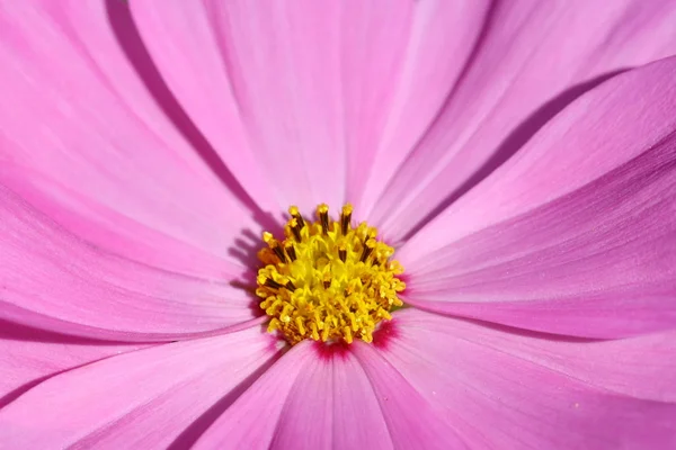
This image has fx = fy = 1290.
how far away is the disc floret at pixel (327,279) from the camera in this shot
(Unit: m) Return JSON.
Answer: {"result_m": 0.122}
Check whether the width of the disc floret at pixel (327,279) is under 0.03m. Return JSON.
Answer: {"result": true}
